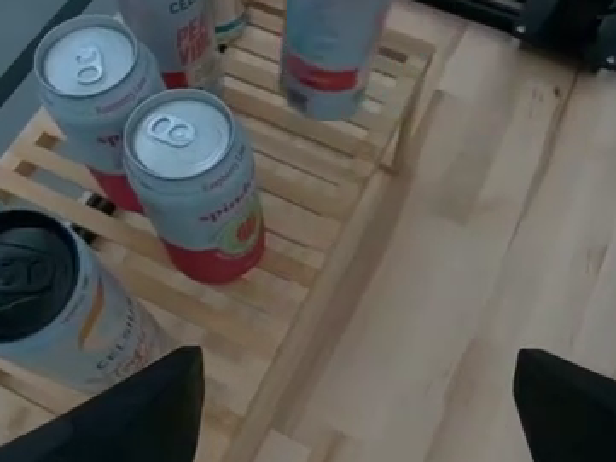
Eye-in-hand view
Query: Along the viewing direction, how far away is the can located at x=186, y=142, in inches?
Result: About 10.5 in
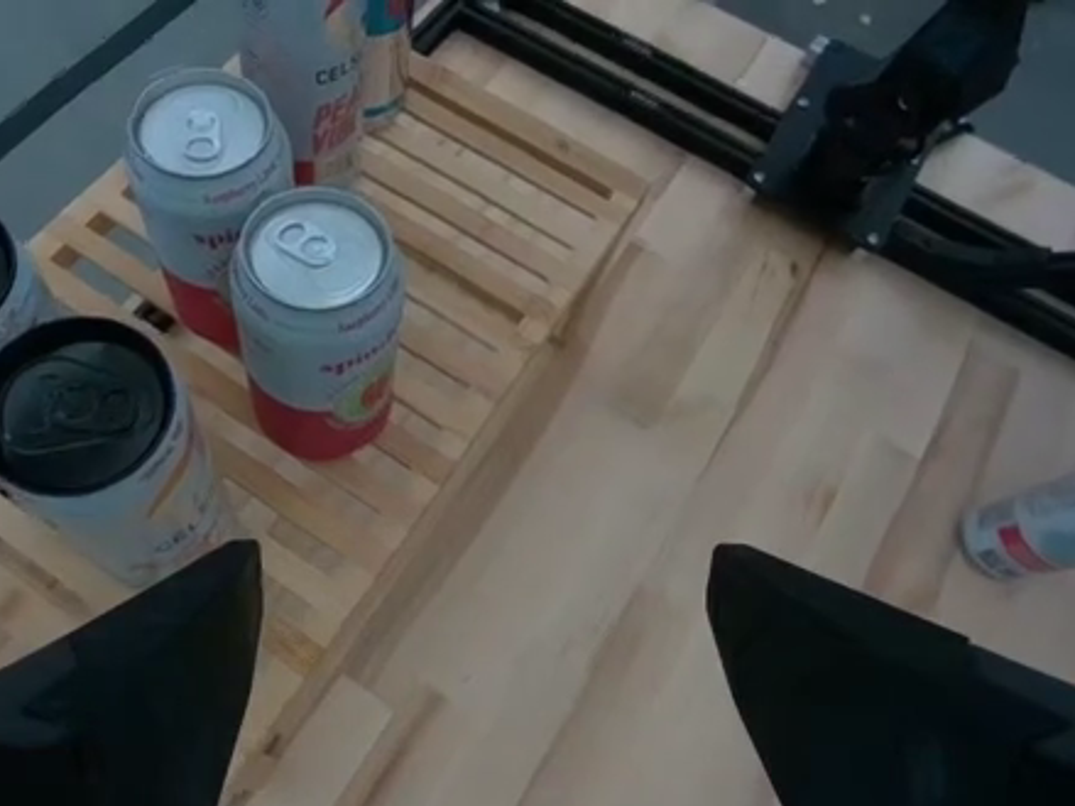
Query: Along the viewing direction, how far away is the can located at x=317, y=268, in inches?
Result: About 11.0 in
